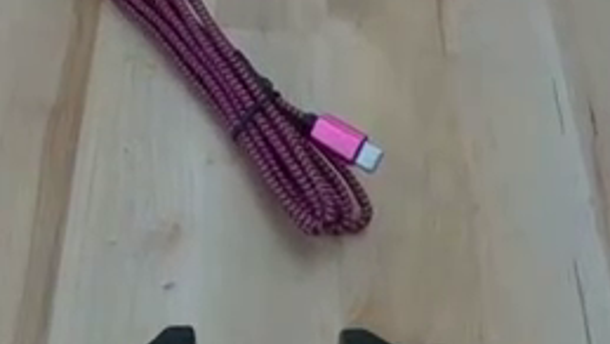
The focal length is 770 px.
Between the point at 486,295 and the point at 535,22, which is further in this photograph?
the point at 535,22

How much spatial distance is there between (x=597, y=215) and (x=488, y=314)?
2.30 inches

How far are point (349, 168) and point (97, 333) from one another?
0.10 metres

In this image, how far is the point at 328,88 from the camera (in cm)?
28.4

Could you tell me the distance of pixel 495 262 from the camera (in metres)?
0.26

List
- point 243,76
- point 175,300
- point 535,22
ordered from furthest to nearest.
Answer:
point 535,22, point 243,76, point 175,300

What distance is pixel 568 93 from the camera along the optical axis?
0.994 feet

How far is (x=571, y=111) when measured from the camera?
0.977 ft

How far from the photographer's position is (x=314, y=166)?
0.812 feet

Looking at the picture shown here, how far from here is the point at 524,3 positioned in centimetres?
32.6

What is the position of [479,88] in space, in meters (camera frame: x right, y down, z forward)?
(0.063, -0.030, 0.296)

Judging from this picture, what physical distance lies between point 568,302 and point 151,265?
0.436 feet

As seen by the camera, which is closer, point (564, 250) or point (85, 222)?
point (85, 222)

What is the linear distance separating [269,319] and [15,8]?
6.04 inches

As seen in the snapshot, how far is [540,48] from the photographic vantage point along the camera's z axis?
31.3cm

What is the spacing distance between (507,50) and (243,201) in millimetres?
126

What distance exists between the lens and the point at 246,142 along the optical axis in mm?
255

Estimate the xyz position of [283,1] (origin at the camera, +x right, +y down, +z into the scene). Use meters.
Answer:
(-0.009, -0.066, 0.305)

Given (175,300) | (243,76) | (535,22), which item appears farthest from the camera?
(535,22)

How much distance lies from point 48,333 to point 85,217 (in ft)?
0.13

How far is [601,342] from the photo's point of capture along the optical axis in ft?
0.81

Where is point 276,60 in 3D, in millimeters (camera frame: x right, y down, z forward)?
(-11, -41, 288)
